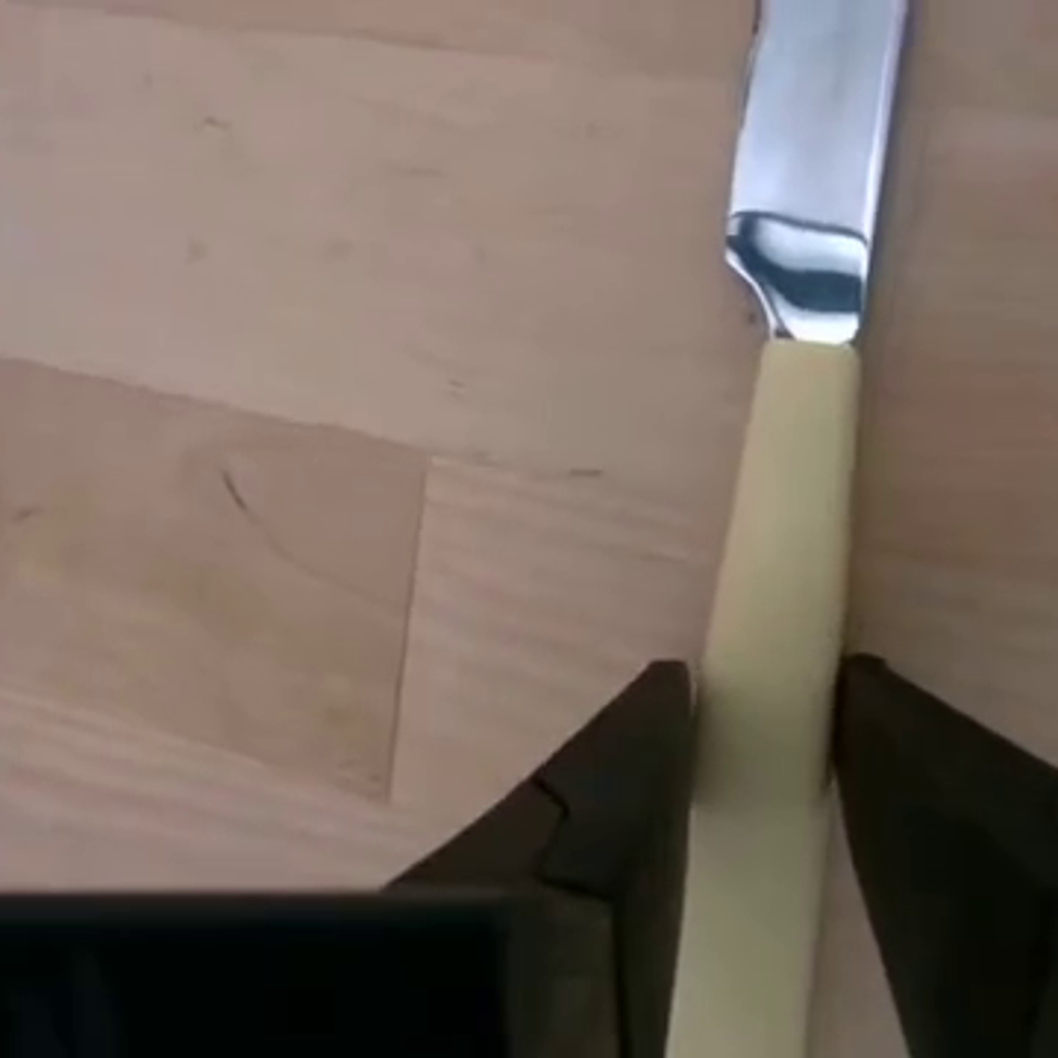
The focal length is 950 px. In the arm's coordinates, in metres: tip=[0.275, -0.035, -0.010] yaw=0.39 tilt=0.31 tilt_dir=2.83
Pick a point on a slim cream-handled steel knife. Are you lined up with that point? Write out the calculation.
Slim cream-handled steel knife: at (824, 60)
Going straight down, the gripper lands at: (760, 696)
Error right in the image ≈ 0.005 m
Error up in the image ≈ 0.066 m
Image right, in the arm's axes = (cos(yaw), sin(yaw)) = (cos(0.39), sin(0.39)) = (0.925, 0.380)
Image up, in the arm's axes = (-sin(yaw), cos(yaw)) = (-0.380, 0.925)
Move = error right · image right + error up · image up = 0.005 · (0.925, 0.380) + 0.066 · (-0.380, 0.925) = (-0.020, 0.063) m
New position = tip + move = (0.275, -0.035) + (-0.020, 0.063) = (0.255, 0.028) m
Length of the move = √((-0.020)² + 0.063²) = 0.066 m
Lined up (within 0.02 m)? 0.066 ≥ 0.02, so no
